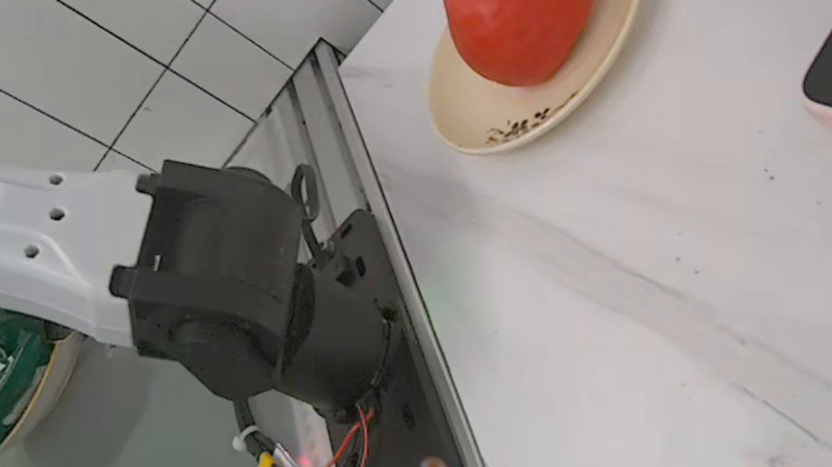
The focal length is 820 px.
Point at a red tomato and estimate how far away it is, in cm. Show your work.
Position in the image: (515, 0)
Endpoints: (451, 36), (592, 3)
Size in the image = √((592 - 451)² + (36 - 3)²) = 145 px
True size ≈ 7.5 cm
Distance from the camera = focal length · true size / size in the image = 820 · 7.5 / 145 = 42.4 cm
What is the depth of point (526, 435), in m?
0.371
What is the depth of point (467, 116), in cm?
48.5
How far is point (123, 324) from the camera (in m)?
0.350
